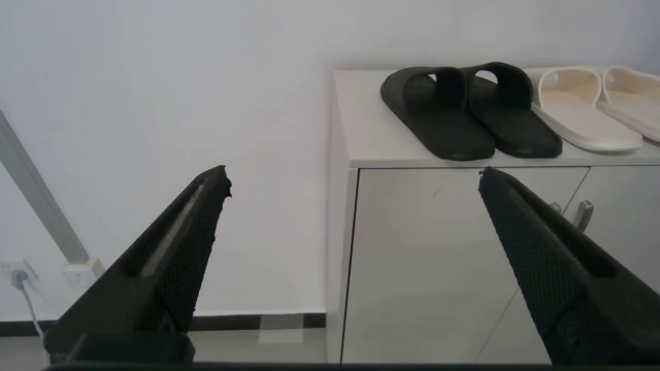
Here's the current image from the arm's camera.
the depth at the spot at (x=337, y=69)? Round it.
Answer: 19 inches
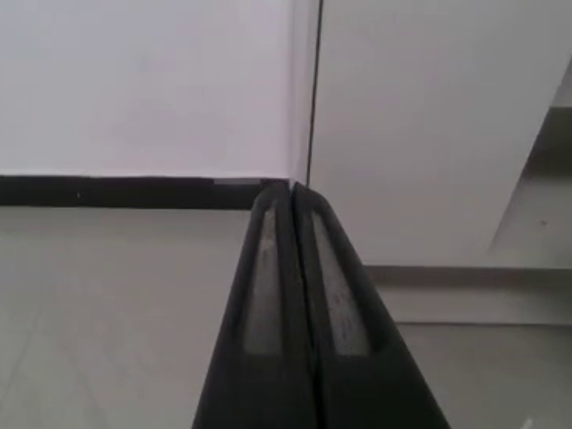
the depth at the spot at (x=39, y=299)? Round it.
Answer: 27 inches
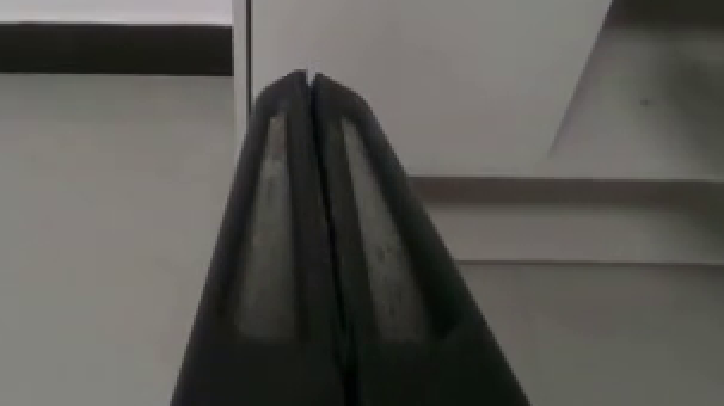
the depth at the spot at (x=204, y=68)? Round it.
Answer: 30 inches
